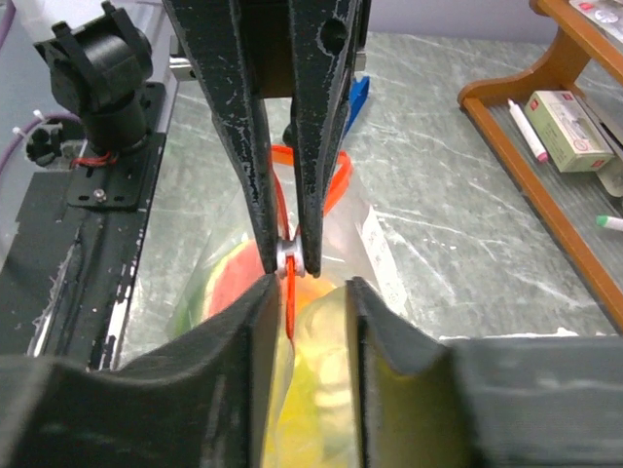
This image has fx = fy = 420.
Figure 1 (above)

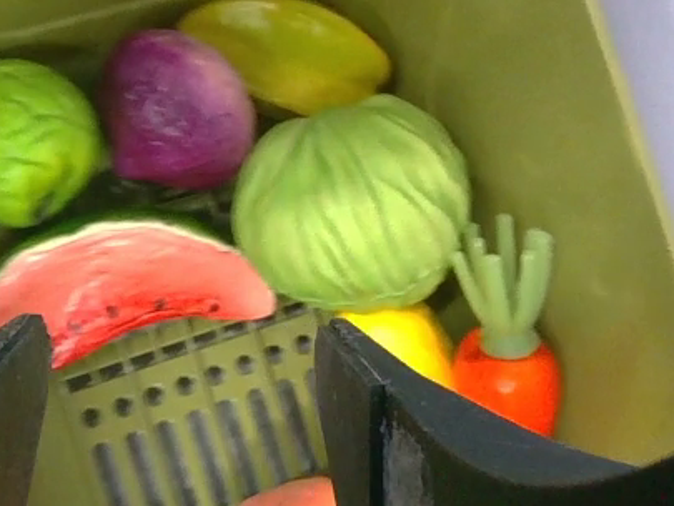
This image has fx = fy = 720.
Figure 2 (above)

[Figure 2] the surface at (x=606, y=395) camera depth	30cm
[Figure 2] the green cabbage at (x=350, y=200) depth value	27cm
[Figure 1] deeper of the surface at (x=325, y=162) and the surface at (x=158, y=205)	the surface at (x=158, y=205)
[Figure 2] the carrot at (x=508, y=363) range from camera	31cm
